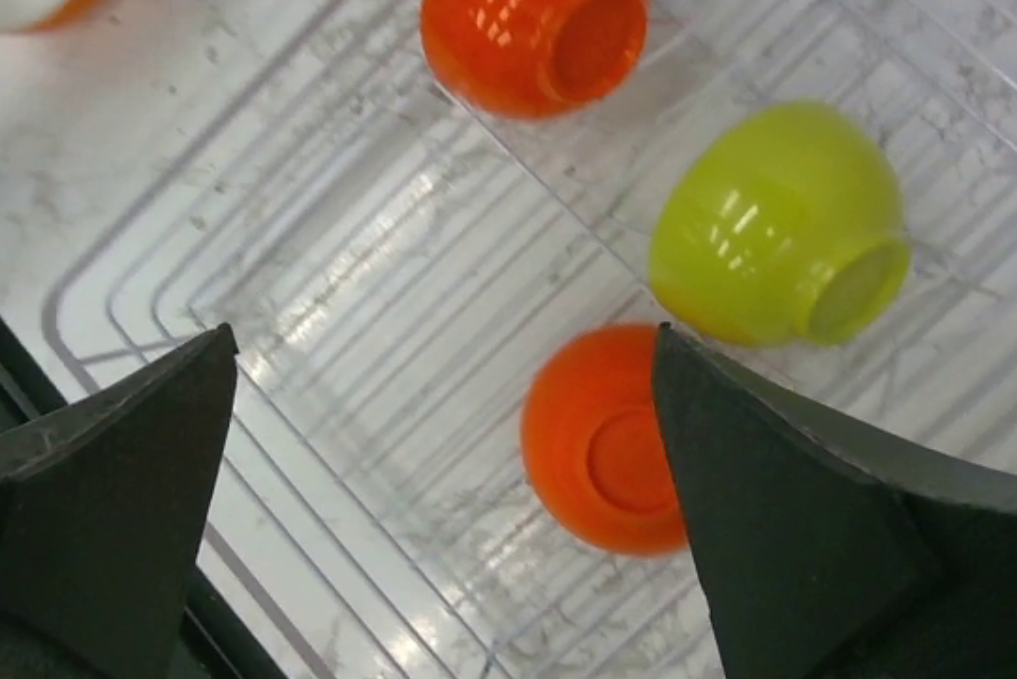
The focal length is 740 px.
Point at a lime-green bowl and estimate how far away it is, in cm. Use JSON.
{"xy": [775, 224], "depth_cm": 27.5}
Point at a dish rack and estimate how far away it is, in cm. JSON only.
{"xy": [324, 284], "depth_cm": 42.8}
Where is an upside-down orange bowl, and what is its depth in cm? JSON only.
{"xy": [606, 444], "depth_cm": 31.6}
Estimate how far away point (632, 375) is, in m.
0.327
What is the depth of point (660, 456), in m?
0.311
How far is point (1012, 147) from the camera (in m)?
0.366
